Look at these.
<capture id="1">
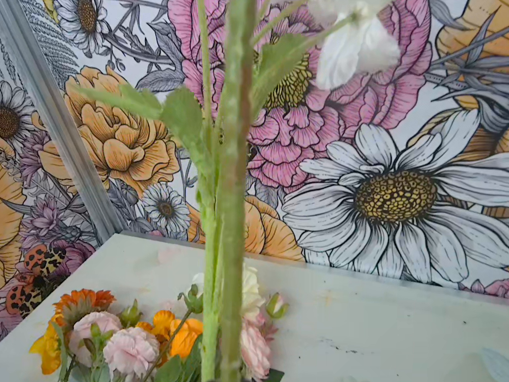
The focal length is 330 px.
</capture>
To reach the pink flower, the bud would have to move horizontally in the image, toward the left.
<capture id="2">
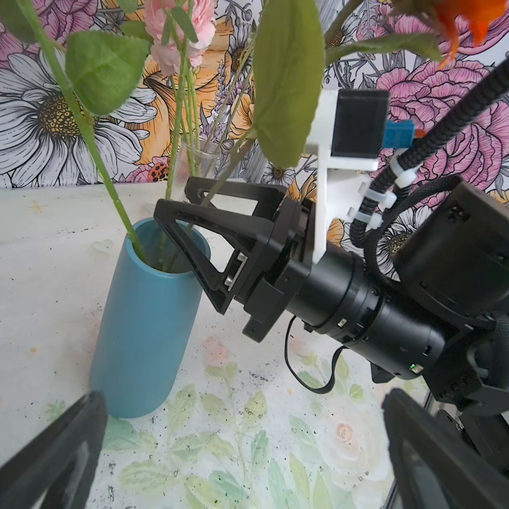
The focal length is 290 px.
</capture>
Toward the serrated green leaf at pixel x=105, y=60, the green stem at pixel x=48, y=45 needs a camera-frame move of 3 centimetres right, 1 centimetre down and 0 centimetres back.
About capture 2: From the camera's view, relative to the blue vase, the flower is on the left.
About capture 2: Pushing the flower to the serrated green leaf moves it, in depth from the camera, closer
